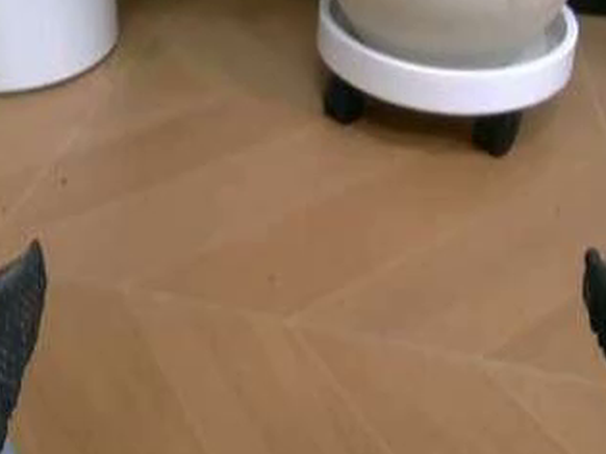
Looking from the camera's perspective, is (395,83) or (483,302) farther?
(395,83)

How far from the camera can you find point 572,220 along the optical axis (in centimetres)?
84.3

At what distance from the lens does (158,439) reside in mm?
585

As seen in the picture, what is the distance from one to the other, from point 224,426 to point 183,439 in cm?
4.0

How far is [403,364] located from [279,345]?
0.13m

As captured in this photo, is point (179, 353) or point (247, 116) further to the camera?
point (247, 116)

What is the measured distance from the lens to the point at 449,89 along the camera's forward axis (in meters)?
0.88

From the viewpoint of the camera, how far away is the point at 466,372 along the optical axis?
0.66m

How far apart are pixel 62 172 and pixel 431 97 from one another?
53.8 centimetres

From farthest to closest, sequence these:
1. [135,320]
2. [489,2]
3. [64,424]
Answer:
[489,2] → [135,320] → [64,424]

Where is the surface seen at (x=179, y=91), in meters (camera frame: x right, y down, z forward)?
(-0.214, -0.176, 1.072)

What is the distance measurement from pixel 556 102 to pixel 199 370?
0.72m

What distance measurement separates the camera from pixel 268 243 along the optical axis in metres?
0.80

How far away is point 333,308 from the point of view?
2.353 ft

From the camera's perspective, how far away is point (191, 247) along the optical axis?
2.566ft

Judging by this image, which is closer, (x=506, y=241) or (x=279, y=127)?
(x=506, y=241)

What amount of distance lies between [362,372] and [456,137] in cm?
42.9

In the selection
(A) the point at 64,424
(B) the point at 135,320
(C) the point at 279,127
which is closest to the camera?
(A) the point at 64,424

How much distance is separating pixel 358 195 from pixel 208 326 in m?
0.28

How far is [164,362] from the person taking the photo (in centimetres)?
65.2

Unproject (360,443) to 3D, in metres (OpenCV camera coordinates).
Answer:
(0.055, 0.155, 0.591)

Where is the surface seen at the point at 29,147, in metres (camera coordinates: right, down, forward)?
(-0.425, -0.094, 0.937)

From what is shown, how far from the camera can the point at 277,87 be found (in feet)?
3.56
